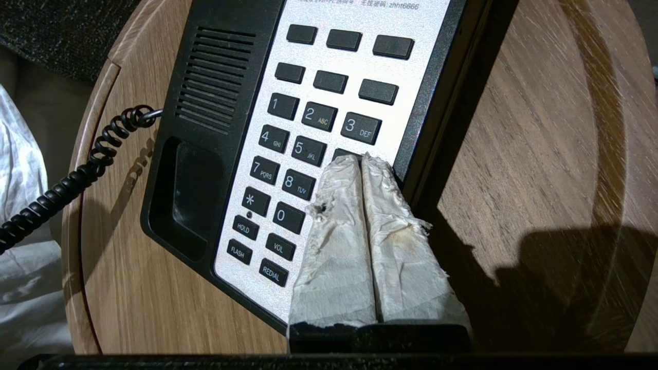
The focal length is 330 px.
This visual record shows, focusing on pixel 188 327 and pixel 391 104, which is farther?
pixel 188 327

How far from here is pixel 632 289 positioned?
11.3cm

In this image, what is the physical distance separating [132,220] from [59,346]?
0.444 metres

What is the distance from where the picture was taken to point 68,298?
0.267m

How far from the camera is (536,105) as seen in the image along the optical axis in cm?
14.0

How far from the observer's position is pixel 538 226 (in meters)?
0.133

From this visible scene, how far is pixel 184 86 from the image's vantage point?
18.2cm

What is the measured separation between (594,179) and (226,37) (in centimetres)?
17.6

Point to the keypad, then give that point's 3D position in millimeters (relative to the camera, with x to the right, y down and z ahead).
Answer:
[308, 149], at (-9, -15, 139)

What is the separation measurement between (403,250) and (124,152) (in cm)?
26.5

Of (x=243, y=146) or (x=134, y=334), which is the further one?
(x=134, y=334)

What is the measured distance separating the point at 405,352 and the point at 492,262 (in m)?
0.094

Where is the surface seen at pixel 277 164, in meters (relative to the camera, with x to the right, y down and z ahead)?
(-0.024, -0.010, 0.148)

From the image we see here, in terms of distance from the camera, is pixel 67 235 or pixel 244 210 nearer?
pixel 244 210

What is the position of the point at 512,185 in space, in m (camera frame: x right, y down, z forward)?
(0.076, -0.001, 0.139)

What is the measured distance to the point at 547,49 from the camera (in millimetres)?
141

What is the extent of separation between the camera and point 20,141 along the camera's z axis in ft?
1.252

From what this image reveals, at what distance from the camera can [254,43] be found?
158 millimetres
